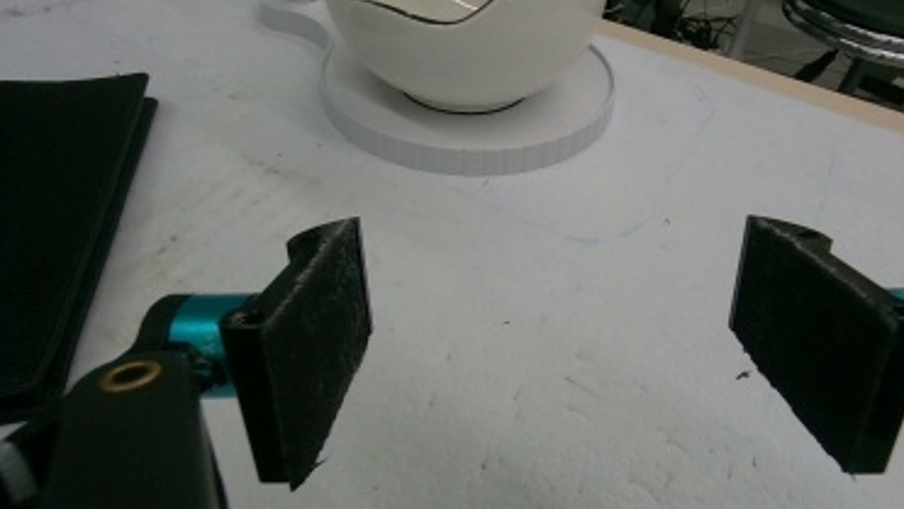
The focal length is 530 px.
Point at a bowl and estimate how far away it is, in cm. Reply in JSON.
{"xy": [464, 35], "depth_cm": 21.3}
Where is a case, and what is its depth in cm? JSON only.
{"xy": [54, 208], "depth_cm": 20.7}
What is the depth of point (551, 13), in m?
0.220
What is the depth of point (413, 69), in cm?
23.4
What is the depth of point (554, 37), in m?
0.229
